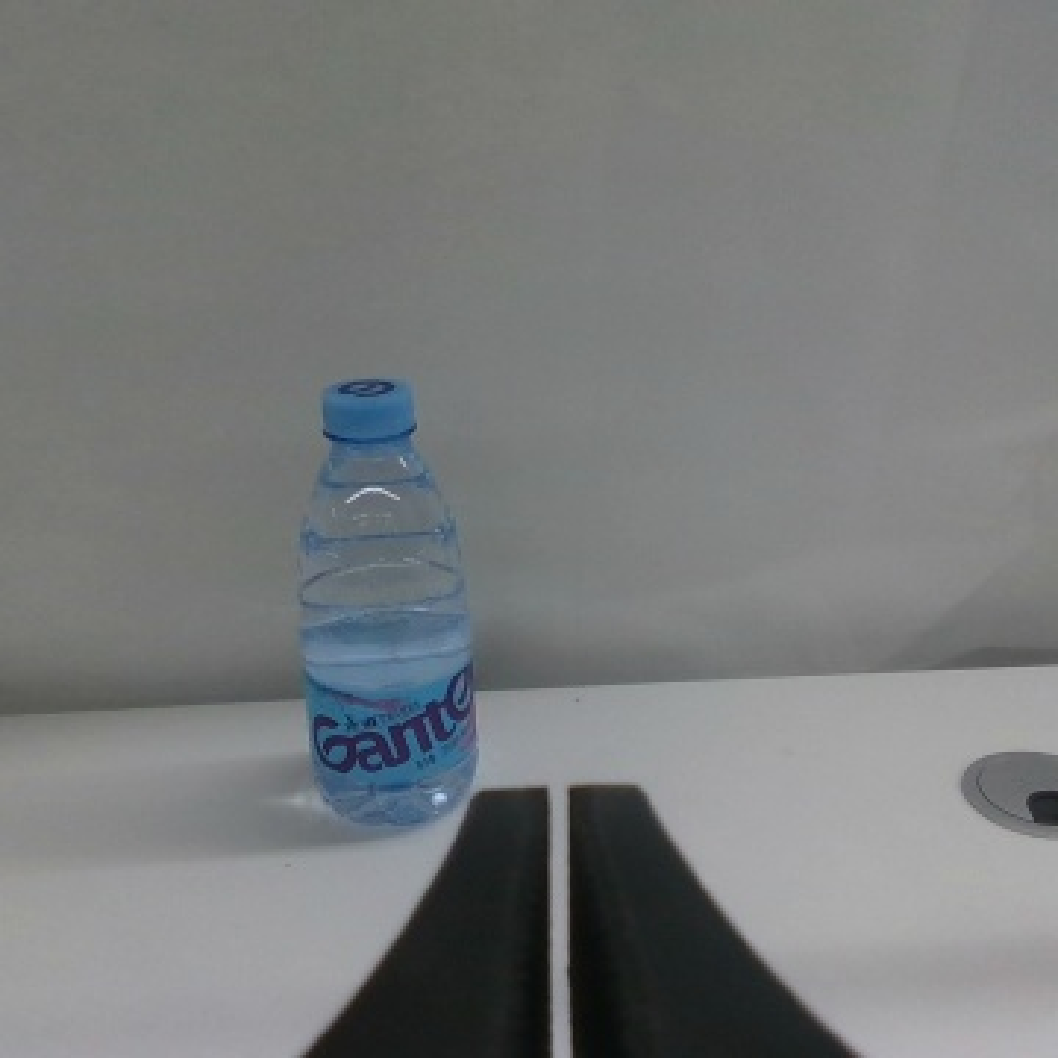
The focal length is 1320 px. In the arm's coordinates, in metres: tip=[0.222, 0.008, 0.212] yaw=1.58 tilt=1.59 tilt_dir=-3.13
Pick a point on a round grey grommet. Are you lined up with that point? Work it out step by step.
Round grey grommet: pixel (1038, 792)
Going straight down, the gripper lands: below the picture
Offset right in the picture ≈ 0.188 m
Offset up in the picture ≈ 0.351 m
Picture right, in the arm's axes = (cos(yaw), sin(yaw)) = (cos(1.58), sin(1.58)) = (-0.009, 1.000)
Picture up, in the arm's axes = (-sin(yaw), cos(yaw)) = (-1.000, -0.009)
Move = offset right * picture right + offset up * picture up = 0.188 * (-0.009, 1.000) + 0.351 * (-1.000, -0.009) = (-0.353, 0.185) m
Target = tip + move = (0.222, 0.008) + (-0.353, 0.185) = (-0.131, 0.193) m
Distance to move = sqrt((-0.353)^2 + 0.185^2) = 0.399 m
Lined up (within 0.02 m)? 0.399 >= 0.02, so no
